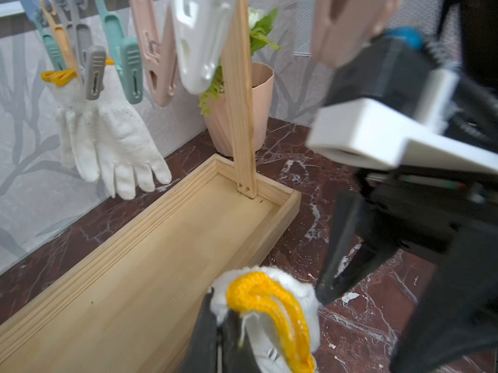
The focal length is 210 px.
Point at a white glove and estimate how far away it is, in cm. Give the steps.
Pixel: (127, 150)
Edges: (95, 146), (143, 121)
Apparent size = √((143 - 95)² + (146 - 121)²) = 54 px
True size ≈ 7.4 cm
Depth = focal length · true size / apparent size = 210 · 7.4 / 54 = 28.8 cm
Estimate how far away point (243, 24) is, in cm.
27.4
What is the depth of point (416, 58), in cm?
8.6
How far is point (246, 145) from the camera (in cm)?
39.4
